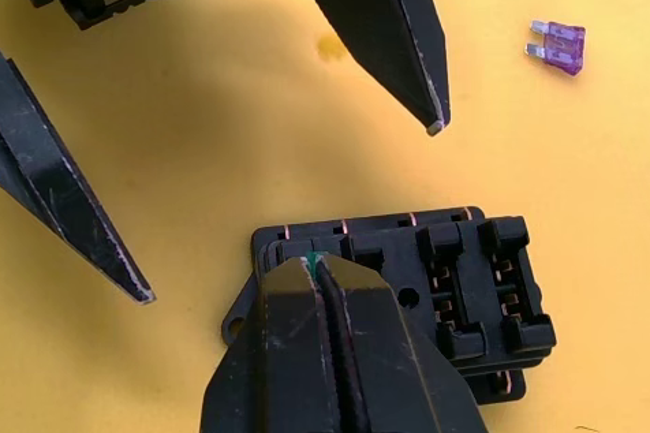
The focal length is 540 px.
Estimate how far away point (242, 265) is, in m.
0.136
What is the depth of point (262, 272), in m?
0.131
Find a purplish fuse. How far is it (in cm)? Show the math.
Location: (556, 47)
Opposite edges: (528, 43), (583, 52)
Size in pixels = √((583 - 528)² + (52 - 43)²) = 56 px
True size ≈ 1.8 cm
Depth = focal length × true size / size in pixels = 540 × 1.8 / 56 = 17.4 cm
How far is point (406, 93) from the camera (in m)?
0.127
